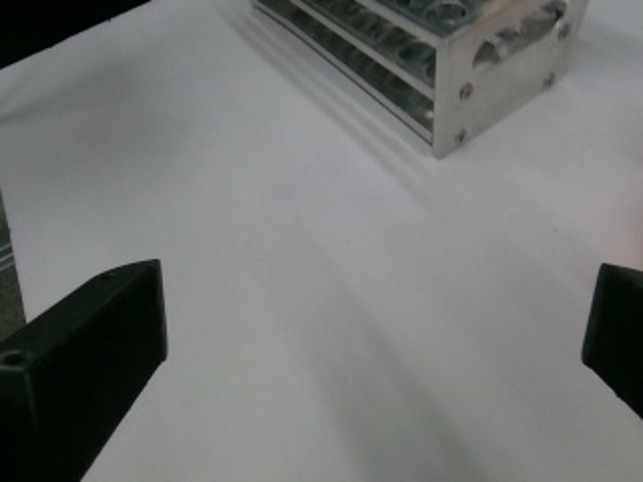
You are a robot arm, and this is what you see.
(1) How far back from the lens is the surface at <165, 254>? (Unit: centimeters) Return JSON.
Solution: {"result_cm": 25.3}
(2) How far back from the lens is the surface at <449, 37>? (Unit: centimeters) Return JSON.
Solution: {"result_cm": 19.2}
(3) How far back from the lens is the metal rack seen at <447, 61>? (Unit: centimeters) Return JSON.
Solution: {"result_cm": 20.0}
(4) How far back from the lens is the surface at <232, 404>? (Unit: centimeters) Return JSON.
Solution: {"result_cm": 19.8}
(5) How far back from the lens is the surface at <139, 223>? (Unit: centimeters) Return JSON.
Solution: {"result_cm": 26.9}
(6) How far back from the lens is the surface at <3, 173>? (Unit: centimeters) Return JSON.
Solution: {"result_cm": 32.1}
